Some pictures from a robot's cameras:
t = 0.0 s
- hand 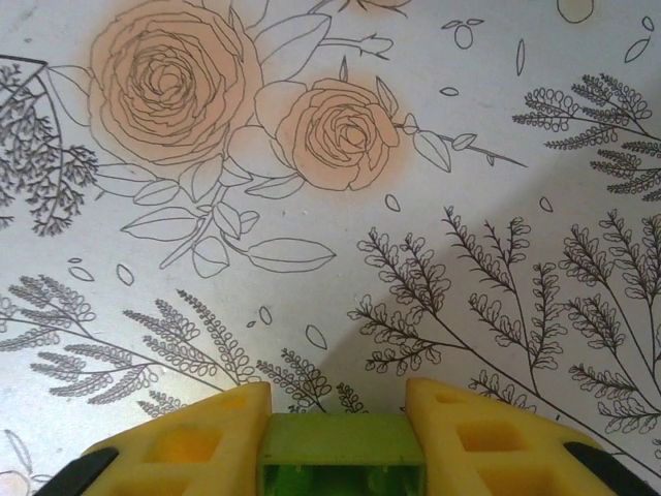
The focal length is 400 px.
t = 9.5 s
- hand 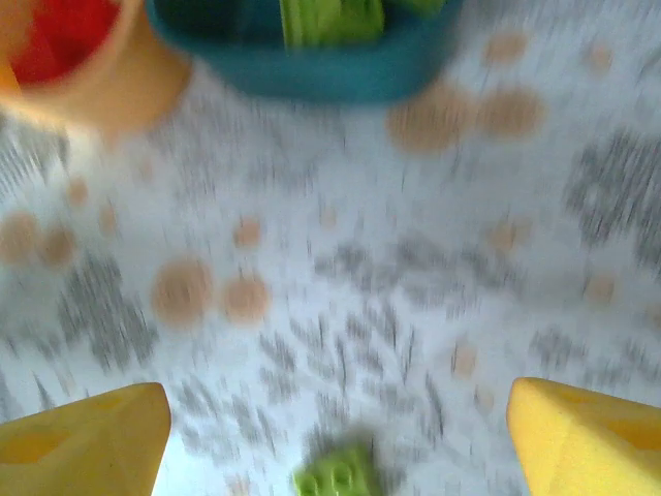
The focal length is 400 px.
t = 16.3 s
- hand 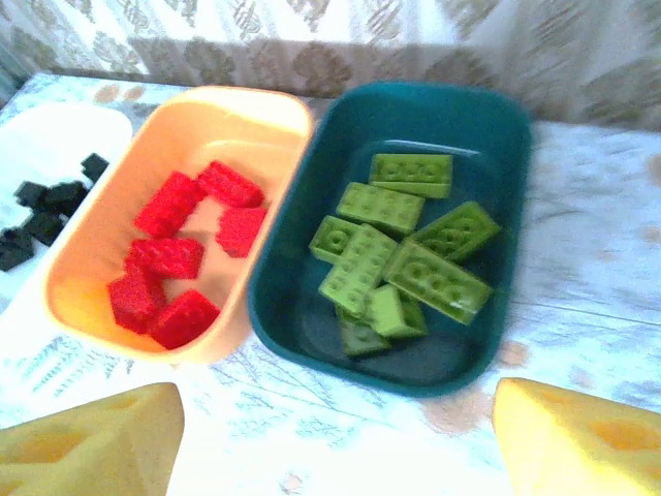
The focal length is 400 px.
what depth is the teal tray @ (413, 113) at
35.0 centimeters
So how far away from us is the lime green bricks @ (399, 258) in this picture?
28.6 centimeters
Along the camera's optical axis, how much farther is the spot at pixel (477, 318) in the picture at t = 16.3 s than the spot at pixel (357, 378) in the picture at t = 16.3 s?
6.0 centimeters
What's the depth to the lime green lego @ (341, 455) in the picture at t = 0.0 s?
7.7 centimeters
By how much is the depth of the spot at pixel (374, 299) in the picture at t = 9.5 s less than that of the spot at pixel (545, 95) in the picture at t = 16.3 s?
16.2 centimeters
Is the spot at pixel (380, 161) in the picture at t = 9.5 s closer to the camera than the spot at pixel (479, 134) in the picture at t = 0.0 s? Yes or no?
no
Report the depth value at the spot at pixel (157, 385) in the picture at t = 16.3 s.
8.6 centimeters
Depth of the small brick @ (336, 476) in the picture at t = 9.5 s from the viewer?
17.3 centimeters
